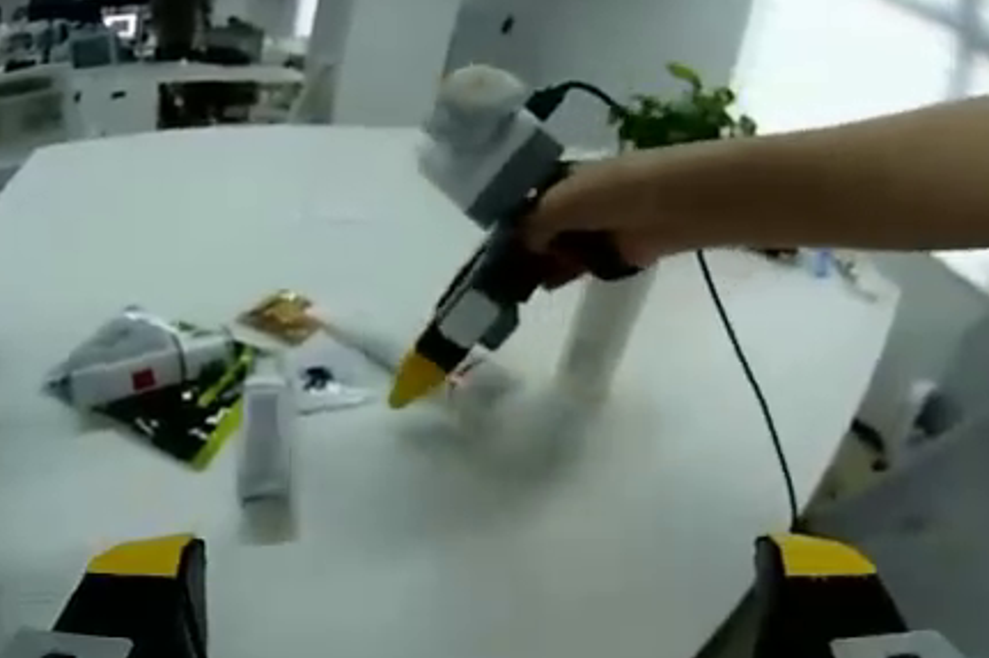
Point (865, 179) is 24.0 centimetres above the table.
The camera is 23.0 centimetres above the table.
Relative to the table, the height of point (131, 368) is 3.0 centimetres.
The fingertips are 12.4 centimetres off the table.
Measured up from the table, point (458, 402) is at 0.0 centimetres.
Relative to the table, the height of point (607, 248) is 14.6 centimetres.
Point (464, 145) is 18.3 centimetres above the table.
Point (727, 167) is 21.4 centimetres above the table.
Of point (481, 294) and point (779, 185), point (779, 185) is higher.
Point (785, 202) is 21.0 centimetres above the table.
